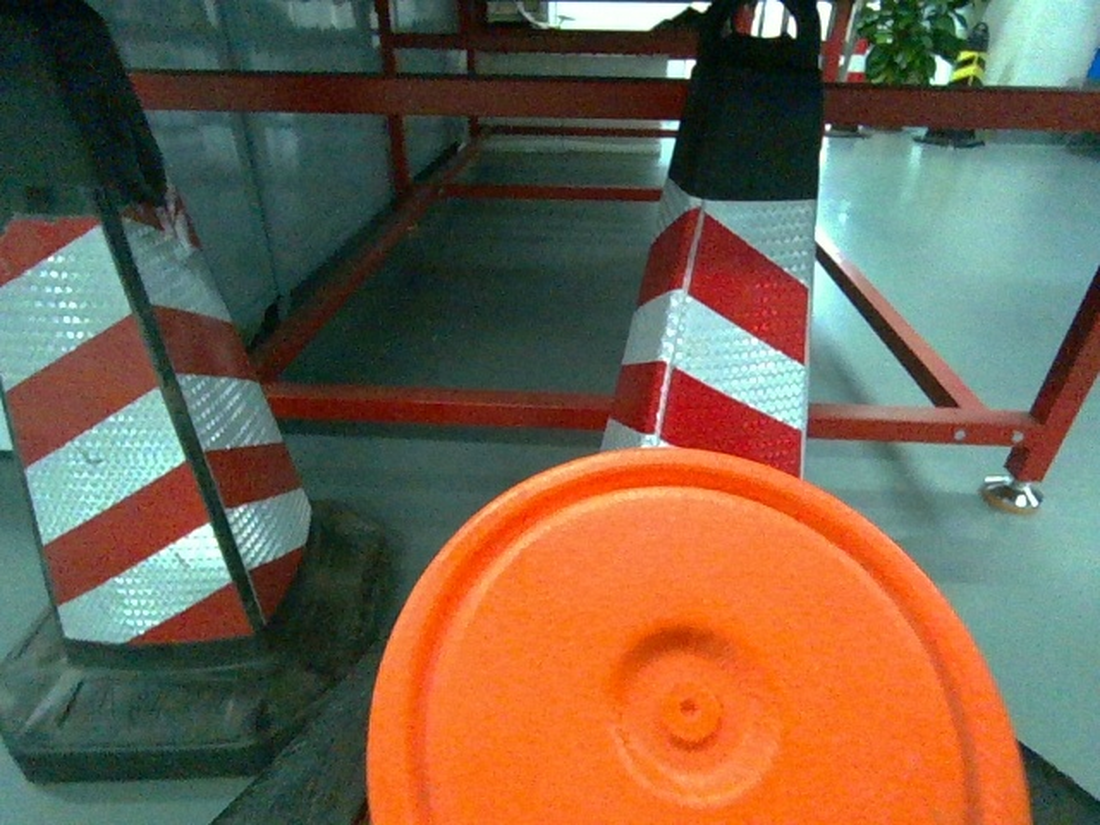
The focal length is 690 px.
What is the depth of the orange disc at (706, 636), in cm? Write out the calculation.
Physical size ≈ 5.4 cm
Opposite edges: (391, 636), (970, 636)
Size in the image = 970 − 391 = 579 px
Distance from the camera = focal length × physical size ÷ size in the image = 690 × 5.4 ÷ 579 = 6.4 cm
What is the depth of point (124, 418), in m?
0.565
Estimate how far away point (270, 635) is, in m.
0.685
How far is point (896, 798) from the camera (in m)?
0.062
